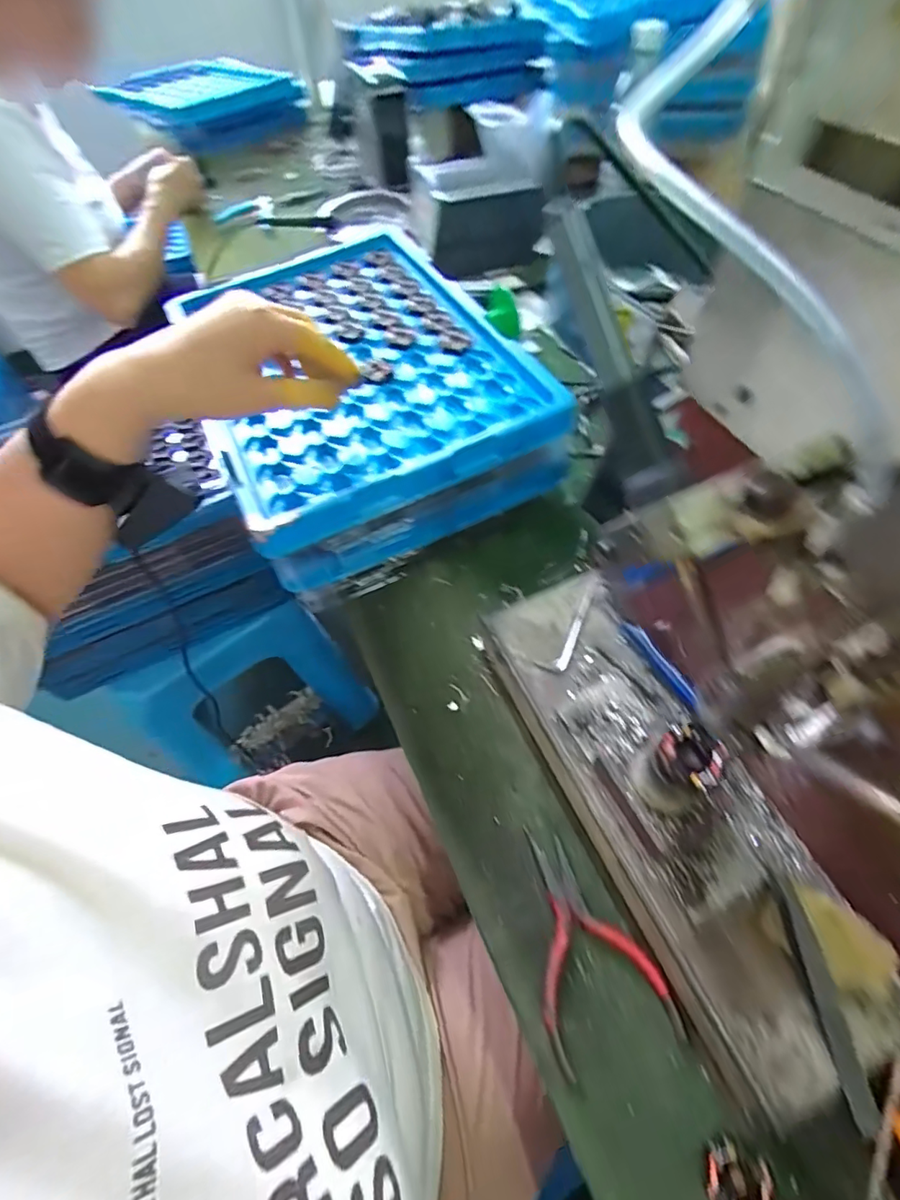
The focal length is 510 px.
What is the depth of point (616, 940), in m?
0.30
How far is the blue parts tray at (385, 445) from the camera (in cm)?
49.1
